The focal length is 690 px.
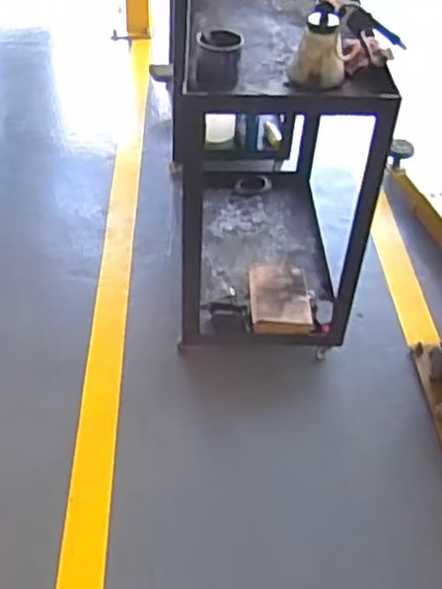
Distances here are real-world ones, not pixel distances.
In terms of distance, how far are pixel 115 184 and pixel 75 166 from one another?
22.4 centimetres

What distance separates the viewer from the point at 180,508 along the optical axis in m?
1.598

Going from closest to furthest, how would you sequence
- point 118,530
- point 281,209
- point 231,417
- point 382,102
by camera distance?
point 382,102 → point 118,530 → point 231,417 → point 281,209

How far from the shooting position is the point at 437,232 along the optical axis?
2331 millimetres

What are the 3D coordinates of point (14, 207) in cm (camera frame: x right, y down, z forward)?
(-77.6, -32.6, 253.6)

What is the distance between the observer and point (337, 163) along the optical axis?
240.2 centimetres

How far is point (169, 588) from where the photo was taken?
1448mm

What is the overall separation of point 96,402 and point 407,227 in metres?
1.290

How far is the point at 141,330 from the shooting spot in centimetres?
210.3

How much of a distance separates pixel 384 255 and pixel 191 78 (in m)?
1.215

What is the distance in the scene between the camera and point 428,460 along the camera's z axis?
5.679ft

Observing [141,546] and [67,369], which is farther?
[67,369]

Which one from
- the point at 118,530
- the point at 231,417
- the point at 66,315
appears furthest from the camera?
the point at 66,315

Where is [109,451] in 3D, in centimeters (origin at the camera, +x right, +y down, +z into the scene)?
(-29.0, 40.5, 178.3)

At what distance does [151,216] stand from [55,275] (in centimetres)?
40.4

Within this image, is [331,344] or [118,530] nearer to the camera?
[118,530]

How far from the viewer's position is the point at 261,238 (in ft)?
7.558

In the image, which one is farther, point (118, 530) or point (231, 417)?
point (231, 417)

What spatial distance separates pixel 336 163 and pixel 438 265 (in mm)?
498

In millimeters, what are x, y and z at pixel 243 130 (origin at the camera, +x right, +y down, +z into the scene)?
(83, -619, 2573)

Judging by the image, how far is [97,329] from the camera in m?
2.091

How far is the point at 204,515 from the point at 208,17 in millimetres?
1226

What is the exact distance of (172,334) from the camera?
2.082 m
